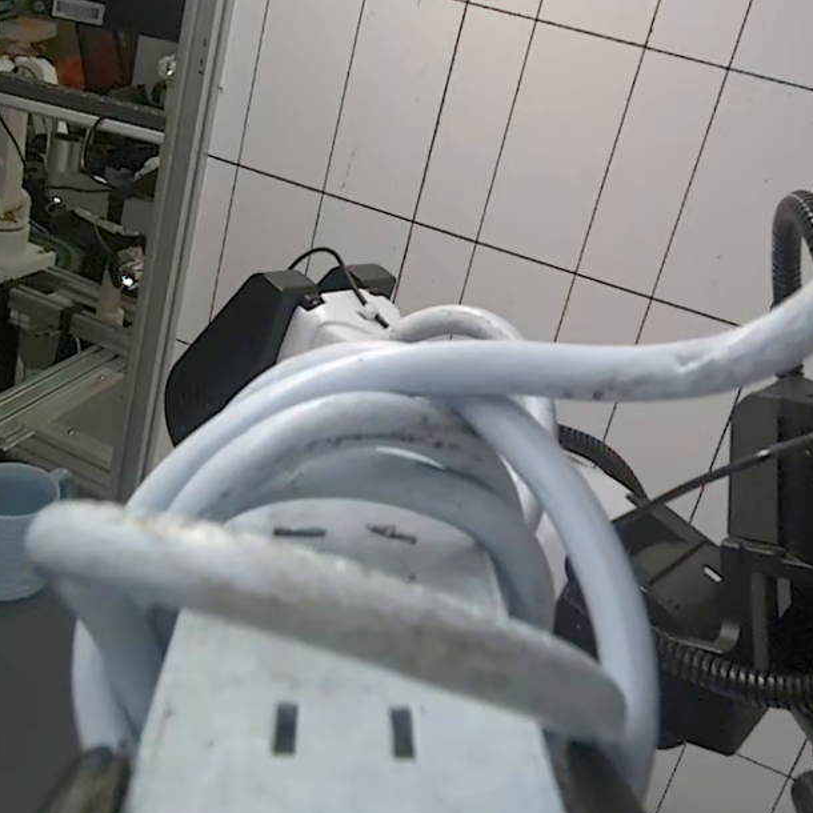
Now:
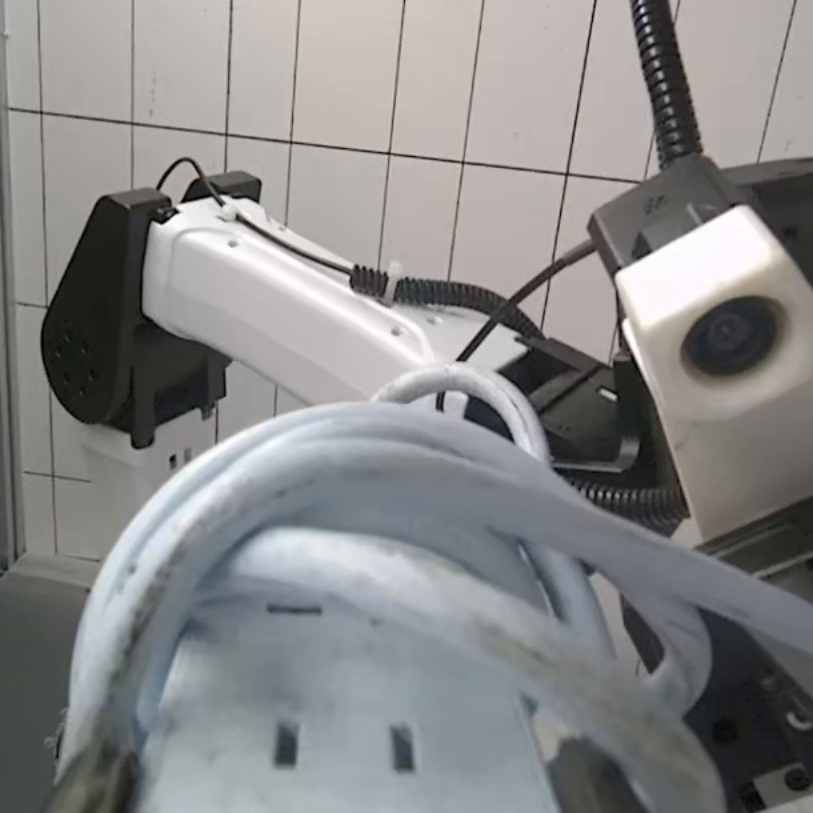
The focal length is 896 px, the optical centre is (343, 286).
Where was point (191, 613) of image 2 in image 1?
moved
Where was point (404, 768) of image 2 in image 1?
moved
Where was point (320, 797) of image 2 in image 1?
moved
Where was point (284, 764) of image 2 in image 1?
moved
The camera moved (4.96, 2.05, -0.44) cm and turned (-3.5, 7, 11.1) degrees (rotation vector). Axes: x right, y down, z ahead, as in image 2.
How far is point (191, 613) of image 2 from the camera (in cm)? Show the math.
Match in image 1: it moved, so can't triangulate
Estimated depth: about 9.8 cm
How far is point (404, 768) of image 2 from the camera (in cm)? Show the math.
Match in image 1: it moved, so can't triangulate
Estimated depth: about 8.1 cm
